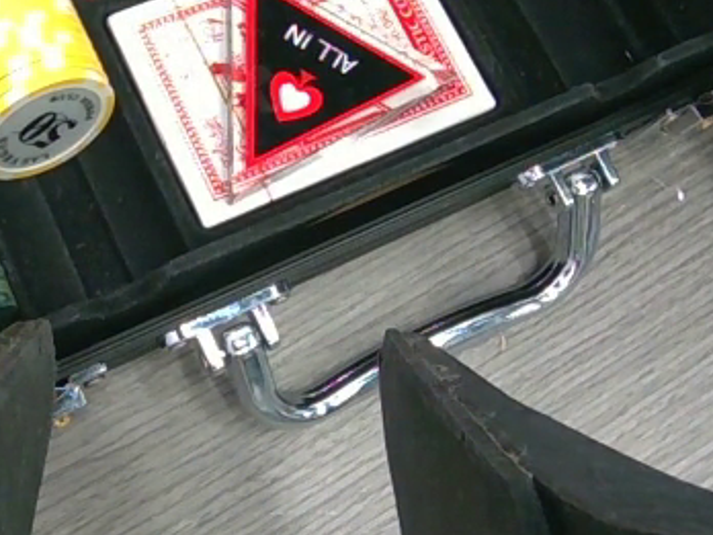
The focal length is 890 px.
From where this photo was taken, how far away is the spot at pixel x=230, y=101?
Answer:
It's roughly 22.9 cm from the lens.
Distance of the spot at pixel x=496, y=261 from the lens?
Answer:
27.1 cm.
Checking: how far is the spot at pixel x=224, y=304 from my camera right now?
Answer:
The camera is 21.1 cm from the spot at pixel x=224, y=304.
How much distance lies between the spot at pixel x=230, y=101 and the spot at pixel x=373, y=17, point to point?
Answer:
They're about 4.9 cm apart.
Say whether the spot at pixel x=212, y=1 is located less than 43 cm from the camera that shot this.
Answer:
yes
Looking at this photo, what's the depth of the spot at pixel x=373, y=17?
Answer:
Roughly 24.7 cm.
